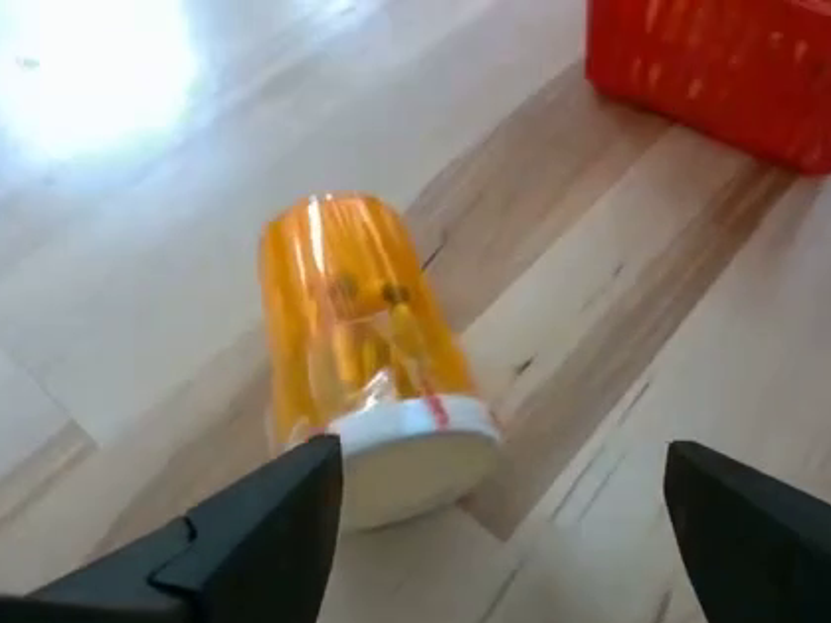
**Question:** Which way across the photo must the white cap @ (422, 451) be dragged so that it reaches the red basket @ (788, 76)? Answer right or left.
**Answer:** right

**Question:** Are the fingertips left or right of the orange pill bottle from this viewpoint?
**Answer:** right

**Question:** The white cap @ (422, 451) doesn't move, so does the red basket @ (788, 76) have to travel farther from the camera or closer to the camera to get to it?
**Answer:** closer

**Question:** In the image, is the white cap @ (422, 451) up or down from the red basket @ (788, 76)?
**Answer:** down

**Question:** Would the fingertips move past the orange pill bottle with the gripper advancing 10 millimetres?
**Answer:** no

